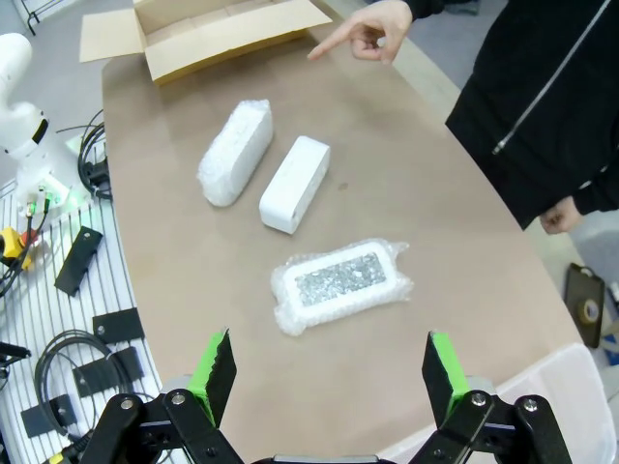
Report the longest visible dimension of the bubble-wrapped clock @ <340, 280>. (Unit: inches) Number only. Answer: 6.1
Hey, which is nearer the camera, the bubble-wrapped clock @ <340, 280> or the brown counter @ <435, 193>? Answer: bubble-wrapped clock
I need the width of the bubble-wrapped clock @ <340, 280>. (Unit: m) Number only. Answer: 0.081
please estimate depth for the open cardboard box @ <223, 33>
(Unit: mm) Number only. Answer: 550
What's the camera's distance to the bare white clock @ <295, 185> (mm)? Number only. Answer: 459
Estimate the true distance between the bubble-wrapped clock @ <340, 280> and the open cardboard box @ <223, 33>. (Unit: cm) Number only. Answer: 48.3
